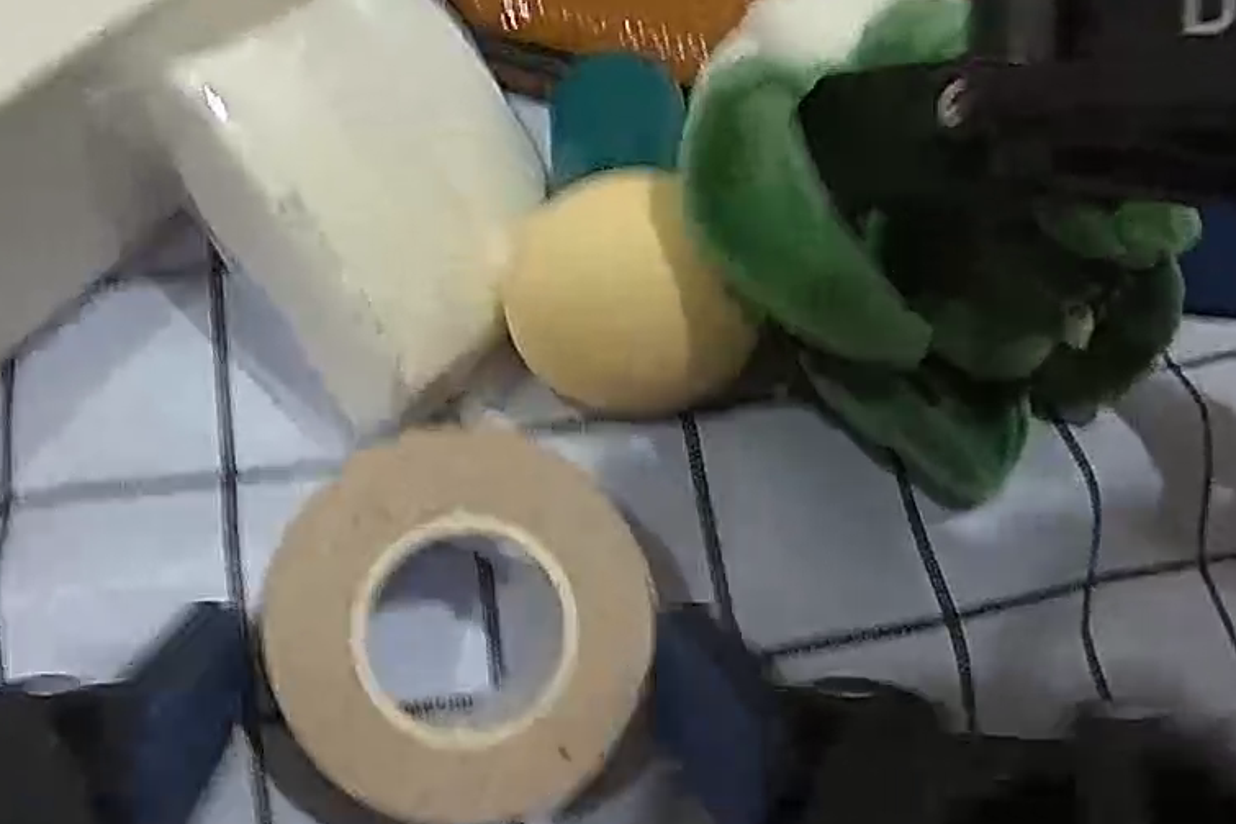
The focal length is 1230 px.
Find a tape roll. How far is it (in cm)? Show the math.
Pixel: (415, 492)
Opposite edges: (319, 767), (602, 494)
Apparent size = √((602 - 319)² + (767 - 494)²) = 393 px
Real size ≈ 4.4 cm
Depth = focal length × real size / apparent size = 1230 × 4.4 / 393 = 13.8 cm
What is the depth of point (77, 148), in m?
0.161
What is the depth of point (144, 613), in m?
0.155
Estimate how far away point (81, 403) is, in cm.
17.6
